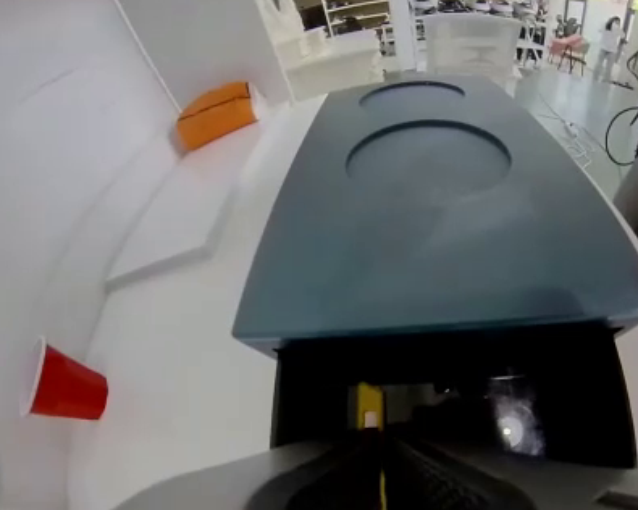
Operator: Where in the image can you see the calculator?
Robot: Not in frame.
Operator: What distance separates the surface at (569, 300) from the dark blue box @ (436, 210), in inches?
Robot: About 2.7 in.
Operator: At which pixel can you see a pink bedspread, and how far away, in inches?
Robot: No pink bedspread in view.
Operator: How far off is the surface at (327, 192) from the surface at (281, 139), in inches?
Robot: About 10.9 in.
